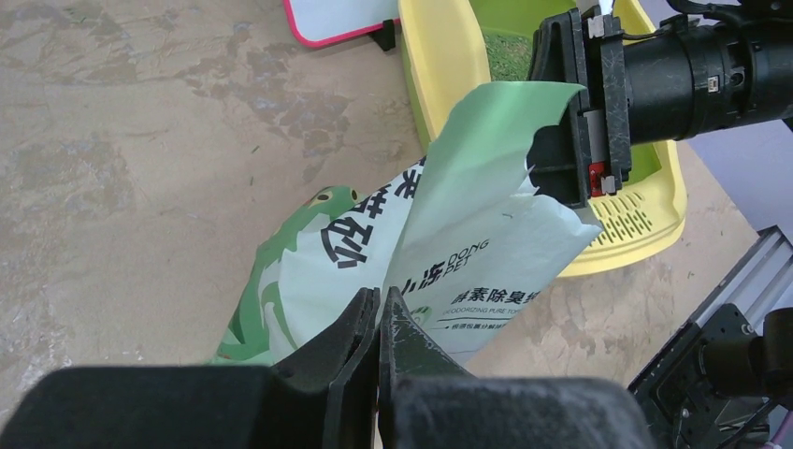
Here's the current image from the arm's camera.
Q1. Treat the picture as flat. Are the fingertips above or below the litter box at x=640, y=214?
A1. below

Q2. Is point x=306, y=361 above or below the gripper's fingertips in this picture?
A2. below

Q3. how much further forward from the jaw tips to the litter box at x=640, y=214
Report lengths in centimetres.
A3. 19.9 cm

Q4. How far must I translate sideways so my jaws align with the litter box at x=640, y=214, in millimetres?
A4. right: 247 mm

